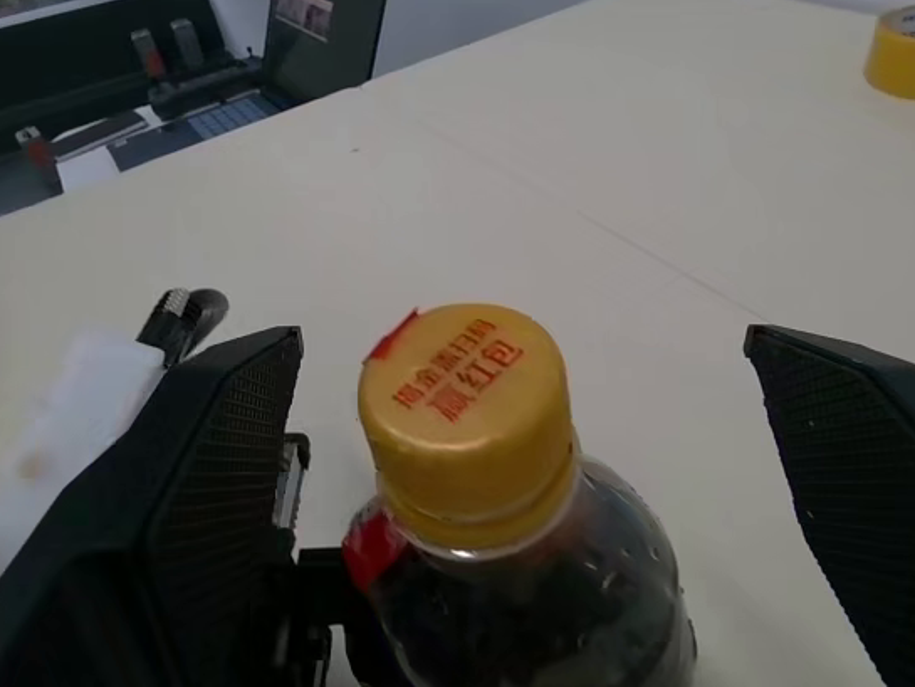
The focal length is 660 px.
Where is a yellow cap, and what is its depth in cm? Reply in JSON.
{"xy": [462, 393], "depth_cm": 8.2}
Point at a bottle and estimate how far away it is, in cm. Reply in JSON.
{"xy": [507, 561], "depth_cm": 9.5}
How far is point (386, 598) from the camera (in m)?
0.103
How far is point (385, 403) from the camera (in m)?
0.084
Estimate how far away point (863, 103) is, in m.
0.473
